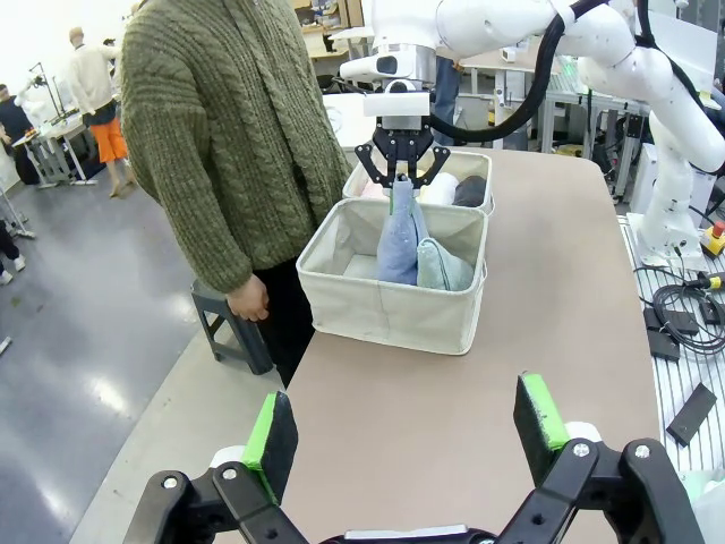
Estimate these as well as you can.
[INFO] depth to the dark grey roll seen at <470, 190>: 81.7 cm.
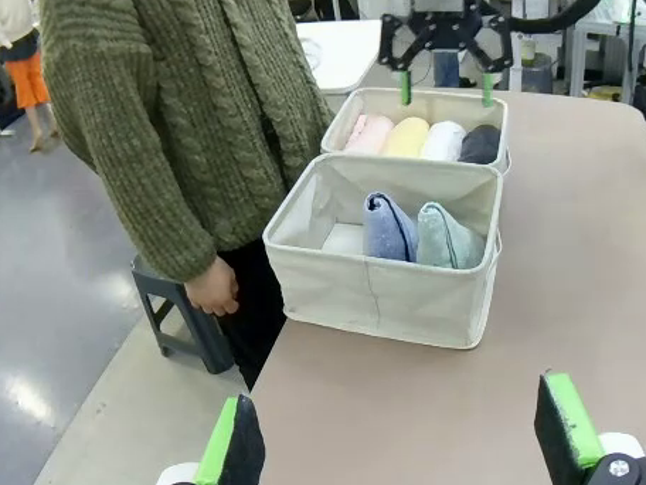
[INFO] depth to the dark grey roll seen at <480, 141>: 80.9 cm.
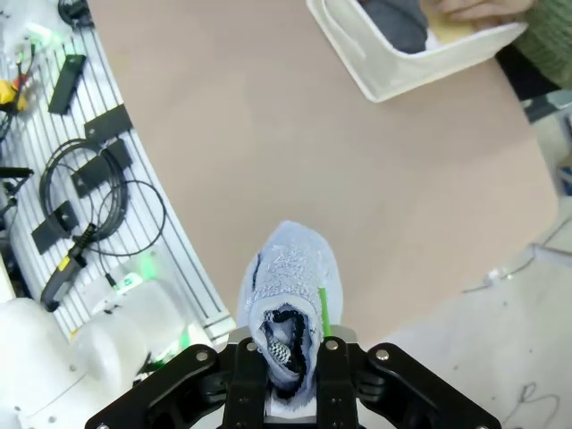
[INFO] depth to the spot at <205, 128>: 45.4 cm.
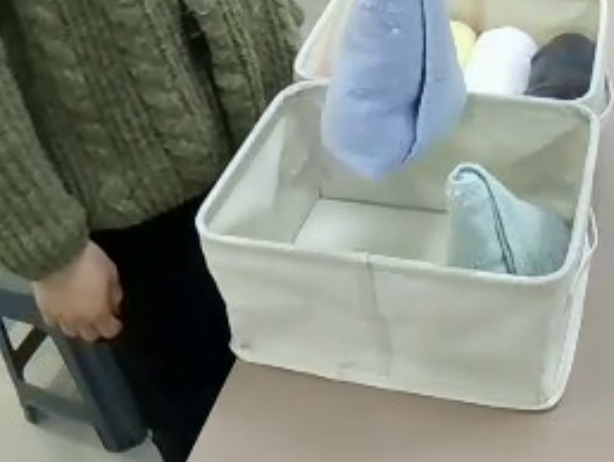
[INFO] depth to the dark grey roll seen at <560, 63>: 80.9 cm.
